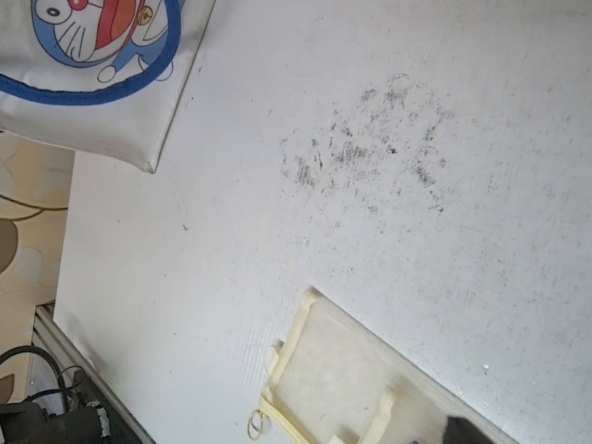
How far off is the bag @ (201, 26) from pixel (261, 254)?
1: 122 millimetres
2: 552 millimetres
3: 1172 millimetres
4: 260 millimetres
4

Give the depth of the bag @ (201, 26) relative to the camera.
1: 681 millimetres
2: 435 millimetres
2

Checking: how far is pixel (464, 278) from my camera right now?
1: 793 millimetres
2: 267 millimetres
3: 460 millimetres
2

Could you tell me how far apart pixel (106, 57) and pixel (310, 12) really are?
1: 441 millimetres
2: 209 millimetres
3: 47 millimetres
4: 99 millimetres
2

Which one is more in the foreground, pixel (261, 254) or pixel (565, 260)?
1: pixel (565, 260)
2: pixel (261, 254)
1

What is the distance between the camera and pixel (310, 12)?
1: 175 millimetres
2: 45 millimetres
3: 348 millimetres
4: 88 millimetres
3

